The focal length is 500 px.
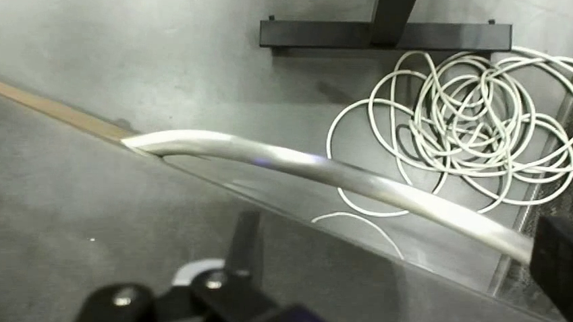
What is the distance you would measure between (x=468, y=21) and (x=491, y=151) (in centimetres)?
31.3

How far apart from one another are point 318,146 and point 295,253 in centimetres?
87.8

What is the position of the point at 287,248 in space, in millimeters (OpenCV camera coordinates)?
(1, 64, 360)

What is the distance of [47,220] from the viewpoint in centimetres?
38.2

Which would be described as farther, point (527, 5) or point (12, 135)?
point (527, 5)

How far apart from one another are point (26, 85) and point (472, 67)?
3.715ft

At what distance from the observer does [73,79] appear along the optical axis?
1318 millimetres

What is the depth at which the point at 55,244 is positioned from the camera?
380 millimetres

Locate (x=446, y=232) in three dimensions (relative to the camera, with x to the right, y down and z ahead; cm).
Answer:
(38.5, 17.2, 117.0)

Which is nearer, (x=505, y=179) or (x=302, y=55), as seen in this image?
(x=505, y=179)

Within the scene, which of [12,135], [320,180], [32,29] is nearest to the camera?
[12,135]

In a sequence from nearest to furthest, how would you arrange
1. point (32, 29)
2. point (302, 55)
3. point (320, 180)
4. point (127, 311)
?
point (127, 311)
point (320, 180)
point (302, 55)
point (32, 29)

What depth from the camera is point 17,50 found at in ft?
4.40

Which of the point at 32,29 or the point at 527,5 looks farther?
the point at 32,29

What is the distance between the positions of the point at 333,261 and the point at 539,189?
0.96 m

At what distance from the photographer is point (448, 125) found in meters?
1.16

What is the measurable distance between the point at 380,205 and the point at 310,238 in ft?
2.79

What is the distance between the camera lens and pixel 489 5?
1.17 metres

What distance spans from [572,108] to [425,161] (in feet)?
1.18

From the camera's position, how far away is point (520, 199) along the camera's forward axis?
1.14 metres

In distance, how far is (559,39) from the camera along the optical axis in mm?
1146

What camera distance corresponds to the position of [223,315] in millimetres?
101

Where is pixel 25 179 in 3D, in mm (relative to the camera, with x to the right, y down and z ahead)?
(-198, 14, 386)
